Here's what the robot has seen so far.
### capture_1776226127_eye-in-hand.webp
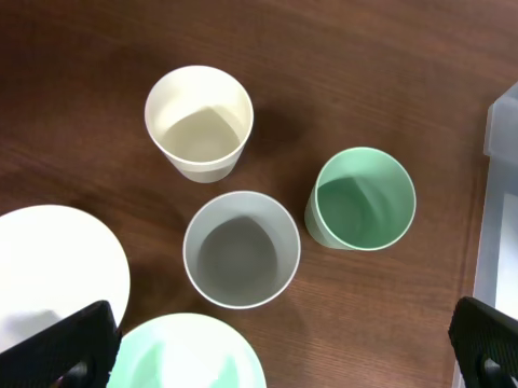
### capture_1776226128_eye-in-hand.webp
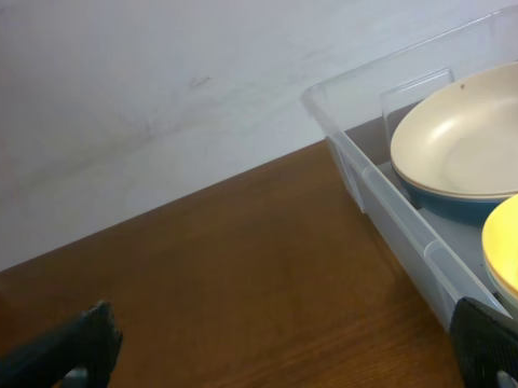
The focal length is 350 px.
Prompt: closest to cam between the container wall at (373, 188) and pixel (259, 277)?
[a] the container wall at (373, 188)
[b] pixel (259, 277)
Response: [a]

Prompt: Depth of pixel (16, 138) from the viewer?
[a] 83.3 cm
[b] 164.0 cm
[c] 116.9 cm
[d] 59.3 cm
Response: [d]

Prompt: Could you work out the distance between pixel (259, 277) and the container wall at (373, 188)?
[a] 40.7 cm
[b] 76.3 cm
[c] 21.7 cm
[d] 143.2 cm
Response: [c]

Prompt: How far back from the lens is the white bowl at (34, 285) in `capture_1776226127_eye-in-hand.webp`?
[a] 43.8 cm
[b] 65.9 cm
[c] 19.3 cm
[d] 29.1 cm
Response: [d]

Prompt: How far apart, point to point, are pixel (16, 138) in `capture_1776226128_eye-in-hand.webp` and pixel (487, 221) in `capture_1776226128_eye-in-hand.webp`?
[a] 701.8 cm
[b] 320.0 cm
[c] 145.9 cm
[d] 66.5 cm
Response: [d]

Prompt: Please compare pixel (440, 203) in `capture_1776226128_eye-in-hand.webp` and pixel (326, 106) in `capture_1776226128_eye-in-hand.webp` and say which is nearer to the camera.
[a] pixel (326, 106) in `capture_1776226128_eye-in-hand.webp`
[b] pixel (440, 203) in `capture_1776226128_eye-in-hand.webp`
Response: [b]

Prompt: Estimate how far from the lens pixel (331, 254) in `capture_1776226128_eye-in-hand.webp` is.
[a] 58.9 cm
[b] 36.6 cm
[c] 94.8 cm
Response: [b]

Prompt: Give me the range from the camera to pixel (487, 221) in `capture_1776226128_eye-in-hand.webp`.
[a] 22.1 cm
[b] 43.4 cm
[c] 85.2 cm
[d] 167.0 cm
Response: [a]

